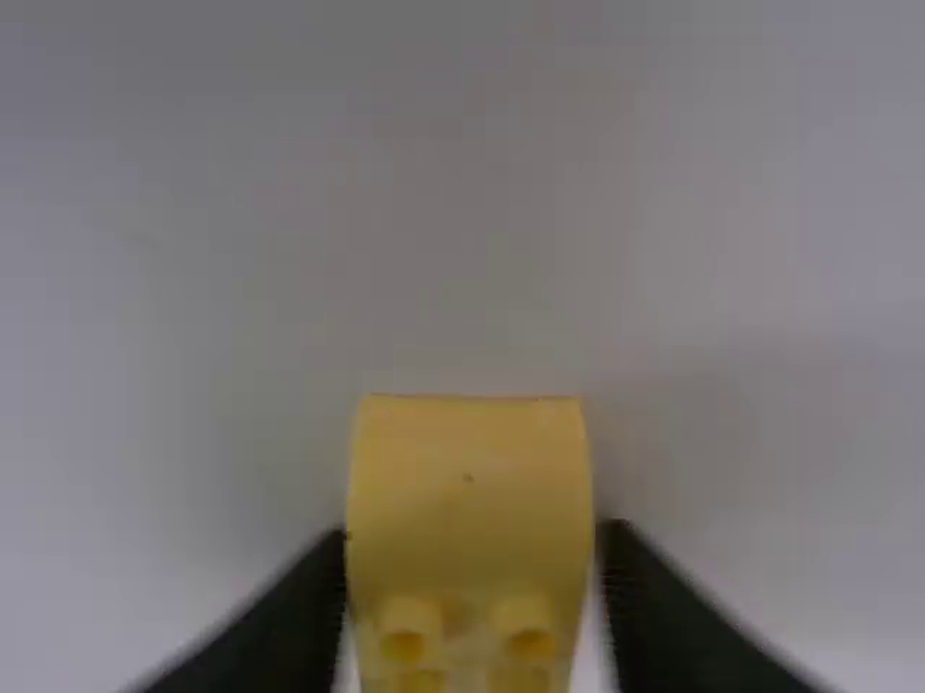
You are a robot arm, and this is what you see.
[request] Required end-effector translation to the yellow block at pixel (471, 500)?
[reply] 0.001 metres left / 0.024 metres up / 0.013 metres back
